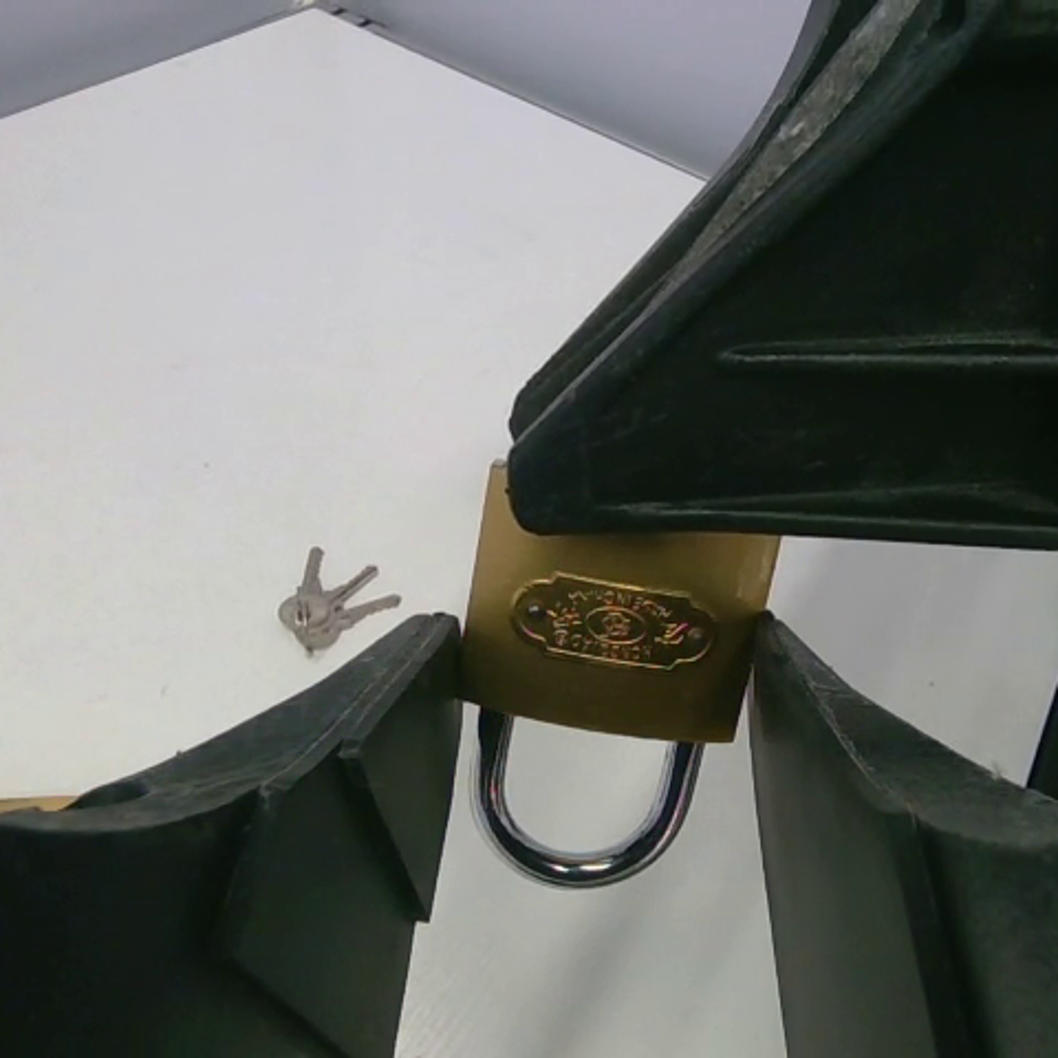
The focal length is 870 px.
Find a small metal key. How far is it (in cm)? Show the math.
Pixel: (316, 616)
Opposite edges: (289, 628), (367, 566)
Size in the image = sqrt((367 - 289)^2 + (628 - 566)^2) = 100 px
Actual size ≈ 4.1 cm
Depth = focal length * actual size / size in the image = 870 * 4.1 / 100 = 35.7 cm
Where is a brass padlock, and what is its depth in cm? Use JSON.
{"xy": [600, 633], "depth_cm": 13.5}
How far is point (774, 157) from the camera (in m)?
0.107
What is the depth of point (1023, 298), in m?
0.108
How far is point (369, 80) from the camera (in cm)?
63.9
